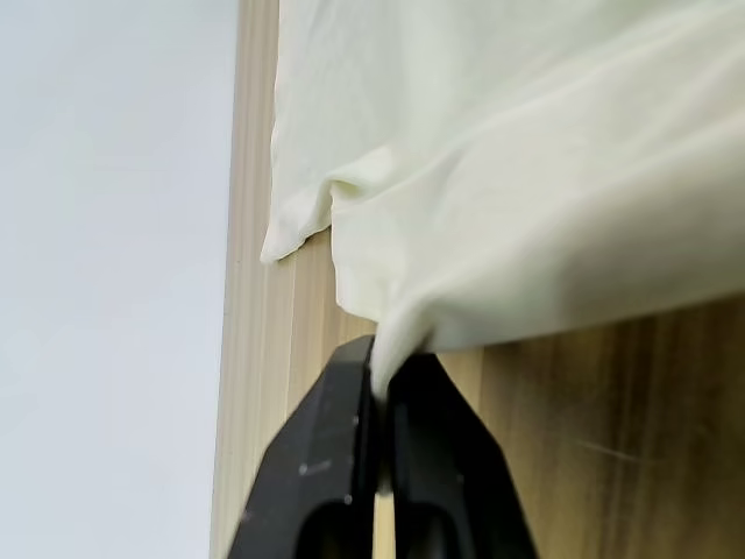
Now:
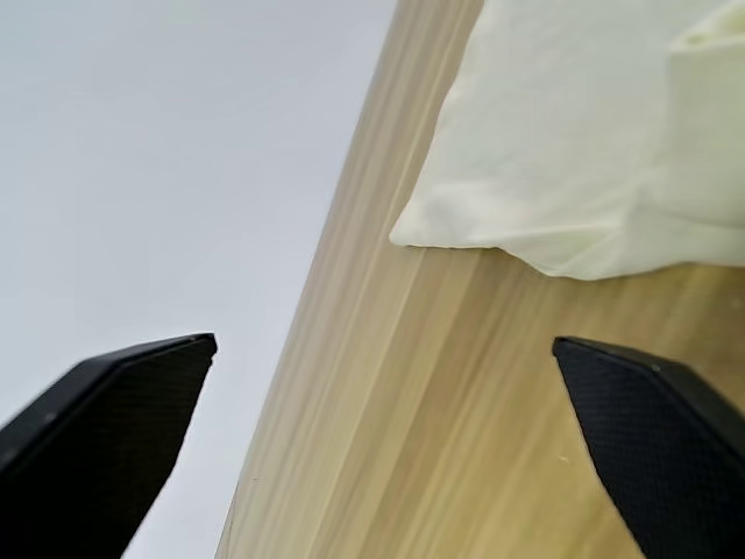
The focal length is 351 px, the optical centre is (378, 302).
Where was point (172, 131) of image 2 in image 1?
out of view
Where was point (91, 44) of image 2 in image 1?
out of view
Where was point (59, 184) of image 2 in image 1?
out of view
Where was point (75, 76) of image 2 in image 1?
out of view
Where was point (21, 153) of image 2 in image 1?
out of view
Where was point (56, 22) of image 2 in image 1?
out of view
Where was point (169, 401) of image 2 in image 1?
on the gripper
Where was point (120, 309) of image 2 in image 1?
out of view
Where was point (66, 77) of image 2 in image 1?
out of view
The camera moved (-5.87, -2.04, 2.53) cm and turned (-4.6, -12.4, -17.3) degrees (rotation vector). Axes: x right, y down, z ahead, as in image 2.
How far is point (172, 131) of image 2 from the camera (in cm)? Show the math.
Match in image 1: out of view, so can't triangulate
Estimated depth ≈ 54.8 cm
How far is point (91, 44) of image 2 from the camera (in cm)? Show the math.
Match in image 1: out of view, so can't triangulate
Estimated depth ≈ 49.0 cm
